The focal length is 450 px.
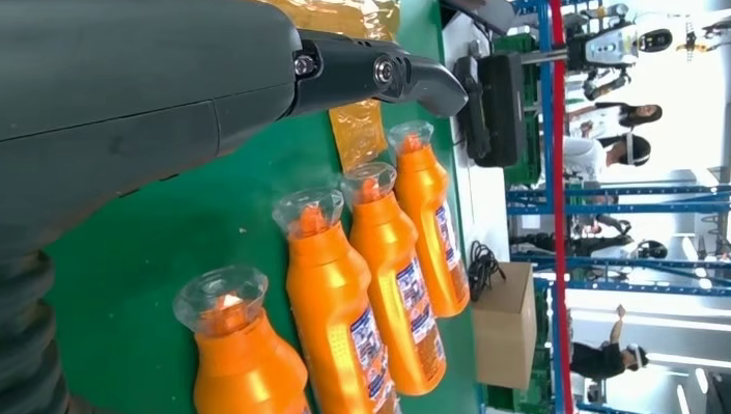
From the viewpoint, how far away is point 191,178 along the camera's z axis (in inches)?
12.31

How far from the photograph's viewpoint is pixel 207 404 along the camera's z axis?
0.30 metres

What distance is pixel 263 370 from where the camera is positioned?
30.4cm

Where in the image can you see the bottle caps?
(222, 298)

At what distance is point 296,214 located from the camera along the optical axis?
389 millimetres
